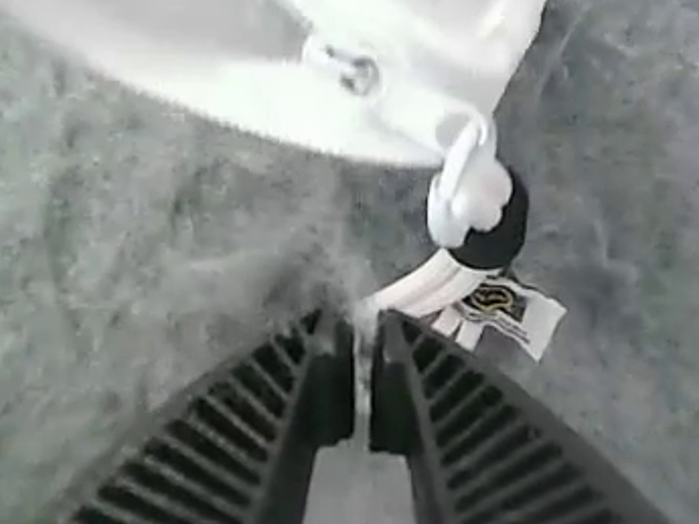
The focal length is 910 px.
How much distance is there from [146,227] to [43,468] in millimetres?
77

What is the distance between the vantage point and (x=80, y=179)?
311 millimetres

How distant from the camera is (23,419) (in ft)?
0.952

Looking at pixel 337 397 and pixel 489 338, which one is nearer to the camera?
pixel 337 397

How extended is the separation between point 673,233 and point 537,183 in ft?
0.148

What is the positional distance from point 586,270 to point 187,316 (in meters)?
0.125

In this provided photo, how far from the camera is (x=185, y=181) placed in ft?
1.005

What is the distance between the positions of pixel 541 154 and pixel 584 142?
0.048ft

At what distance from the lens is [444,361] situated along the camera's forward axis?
125mm

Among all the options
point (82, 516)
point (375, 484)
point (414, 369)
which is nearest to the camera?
point (82, 516)

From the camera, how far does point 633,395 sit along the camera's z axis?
26.7cm

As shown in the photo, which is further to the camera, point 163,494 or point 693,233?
point 693,233

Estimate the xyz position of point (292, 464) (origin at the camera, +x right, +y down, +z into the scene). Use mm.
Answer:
(-7, 24, 115)

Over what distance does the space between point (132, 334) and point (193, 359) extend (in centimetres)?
2.1

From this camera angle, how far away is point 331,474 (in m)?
0.273

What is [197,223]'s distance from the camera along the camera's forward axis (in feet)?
0.988

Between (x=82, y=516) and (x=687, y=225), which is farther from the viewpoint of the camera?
(x=687, y=225)

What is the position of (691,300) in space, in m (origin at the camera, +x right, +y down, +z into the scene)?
(0.104, 0.012, 0.272)

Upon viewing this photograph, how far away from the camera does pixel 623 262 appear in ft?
0.912

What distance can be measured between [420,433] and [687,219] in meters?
0.197

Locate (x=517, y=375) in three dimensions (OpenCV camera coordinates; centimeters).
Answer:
(5.0, 3.4, 27.3)

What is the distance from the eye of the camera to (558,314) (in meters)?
0.276

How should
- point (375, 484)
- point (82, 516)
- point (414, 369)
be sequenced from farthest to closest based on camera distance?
1. point (375, 484)
2. point (414, 369)
3. point (82, 516)
